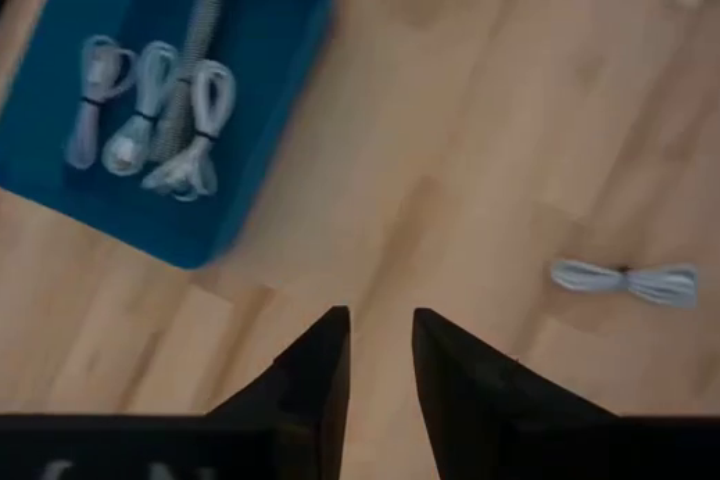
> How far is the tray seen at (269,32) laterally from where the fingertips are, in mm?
left 75mm
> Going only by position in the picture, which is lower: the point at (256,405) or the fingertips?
the point at (256,405)
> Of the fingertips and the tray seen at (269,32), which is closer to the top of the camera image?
the tray seen at (269,32)
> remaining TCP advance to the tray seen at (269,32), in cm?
31.8cm
